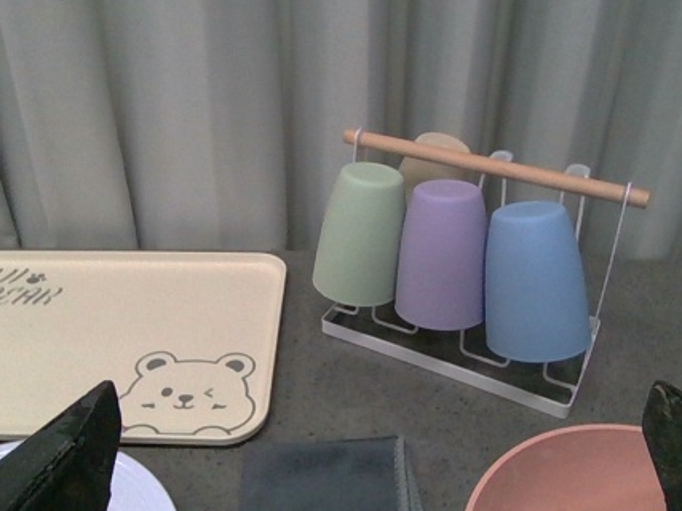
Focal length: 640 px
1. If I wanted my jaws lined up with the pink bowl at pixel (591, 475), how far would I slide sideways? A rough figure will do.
right: 6 in
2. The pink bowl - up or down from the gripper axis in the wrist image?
down
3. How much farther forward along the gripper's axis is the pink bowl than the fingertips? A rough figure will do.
7 in
